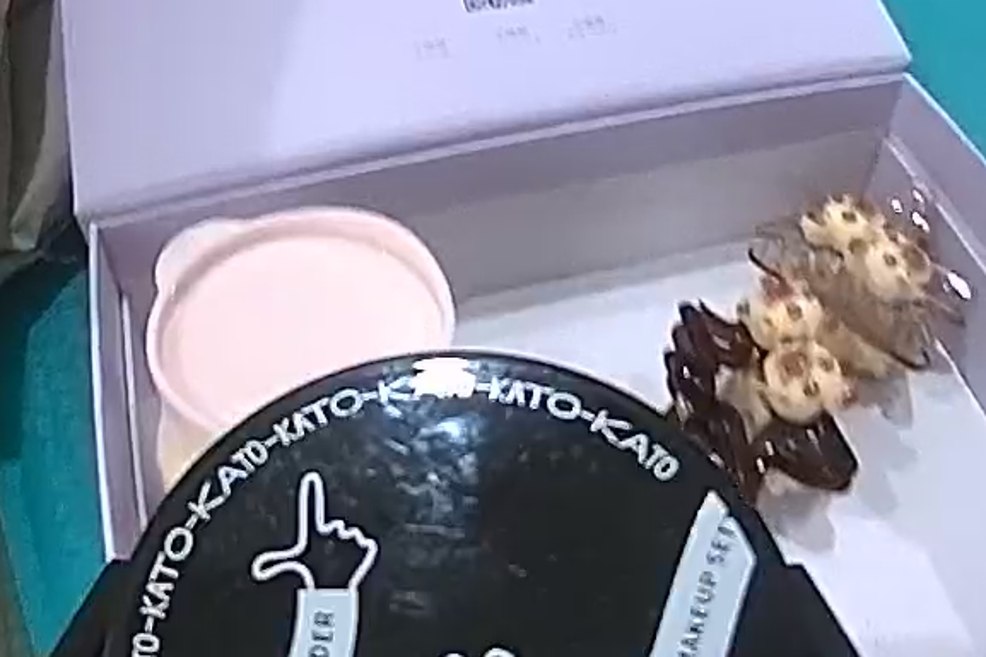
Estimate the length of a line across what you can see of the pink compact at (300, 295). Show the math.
Physical span ≈ 5.7 cm
Edges: (151, 370), (416, 238)
Span in the image = √((416 - 151)² + (370 - 238)²) = 296 px
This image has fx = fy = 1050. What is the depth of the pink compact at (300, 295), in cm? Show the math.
Depth = focal length · physical span / span in the image = 1050 · 5.7 / 296 = 20.2 cm
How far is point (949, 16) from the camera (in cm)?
37.1
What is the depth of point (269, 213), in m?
0.243
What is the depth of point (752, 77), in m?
0.260
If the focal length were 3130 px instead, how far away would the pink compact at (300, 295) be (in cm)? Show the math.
Depth = focal length · physical span / span in the image = 3130 · 5.7 / 296 = 60.3 cm
